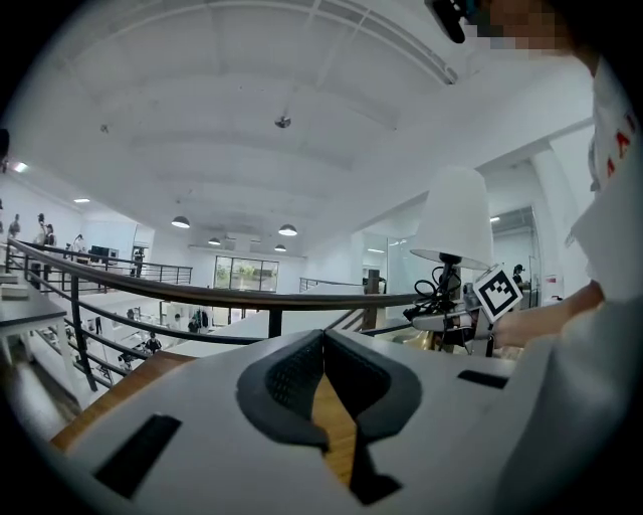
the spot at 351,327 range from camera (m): 2.43
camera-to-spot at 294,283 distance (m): 6.99
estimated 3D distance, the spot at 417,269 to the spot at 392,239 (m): 1.09
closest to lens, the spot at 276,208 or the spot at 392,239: spot at 392,239
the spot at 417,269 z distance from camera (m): 3.57
